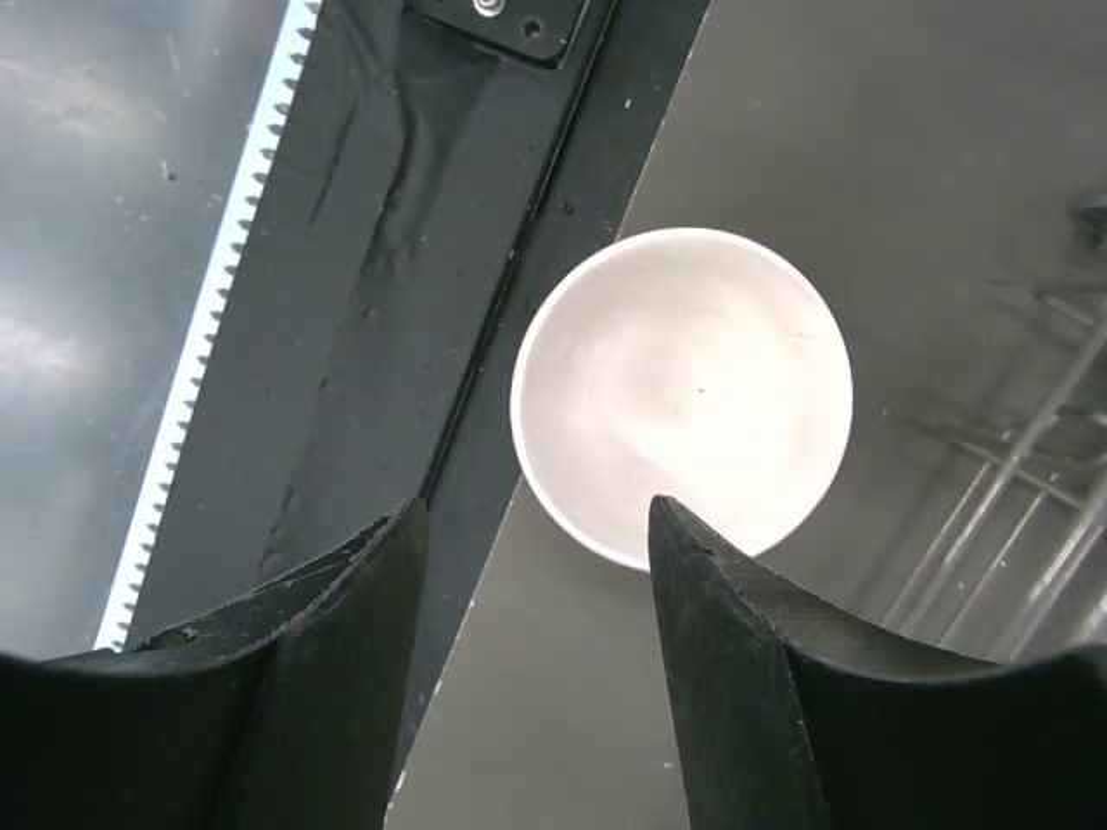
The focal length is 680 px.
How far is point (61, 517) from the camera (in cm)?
32.9
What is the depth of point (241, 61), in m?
0.29
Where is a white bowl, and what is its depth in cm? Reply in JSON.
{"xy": [682, 367], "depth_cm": 27.7}
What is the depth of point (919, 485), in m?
0.31
